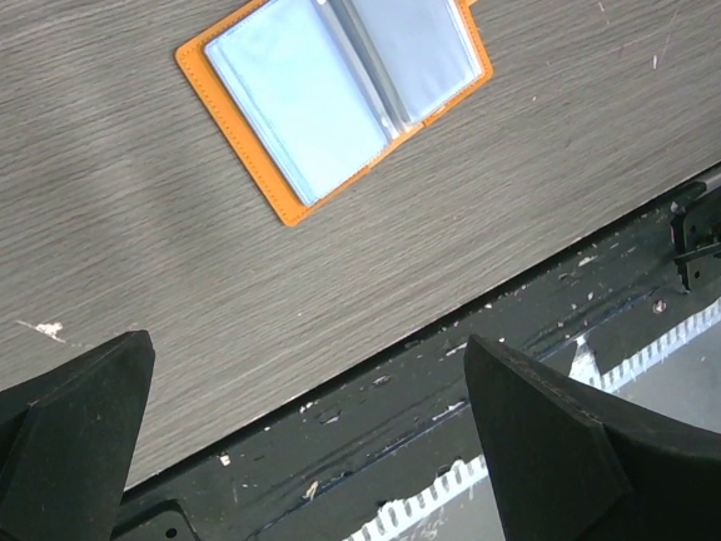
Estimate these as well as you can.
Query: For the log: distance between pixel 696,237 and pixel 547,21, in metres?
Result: ~0.218 metres
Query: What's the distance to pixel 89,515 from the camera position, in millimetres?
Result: ~104 millimetres
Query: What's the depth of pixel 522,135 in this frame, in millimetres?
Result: ~356 millimetres
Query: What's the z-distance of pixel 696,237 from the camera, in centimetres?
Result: ~44.4 centimetres
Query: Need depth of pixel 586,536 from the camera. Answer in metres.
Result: ~0.086 metres
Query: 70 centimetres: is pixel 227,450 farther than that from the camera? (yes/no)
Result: No
